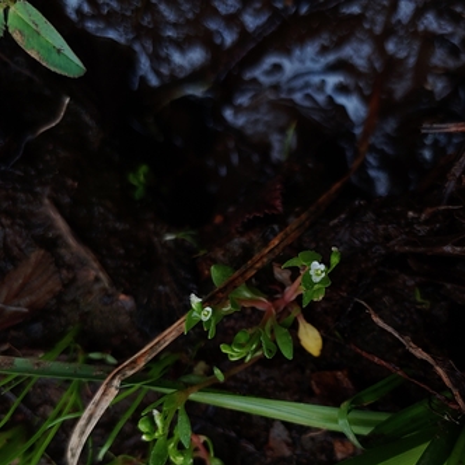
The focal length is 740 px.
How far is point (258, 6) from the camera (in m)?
0.264
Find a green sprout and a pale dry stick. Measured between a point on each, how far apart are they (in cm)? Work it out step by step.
Green sprout: at (271, 308), depth ≈ 25.3 cm
Pale dry stick: at (212, 301), depth ≈ 24.6 cm
Difference across the image ≈ 1.9 cm
Depth difference = 25.3 - 24.6 = 0.7 cm
Distance = sqrt(difference across the image^2 + depth difference^2) = sqrt(1.9^2 + 0.7^2) = 2.0 cm
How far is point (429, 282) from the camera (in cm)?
25.0
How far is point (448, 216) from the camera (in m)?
0.243
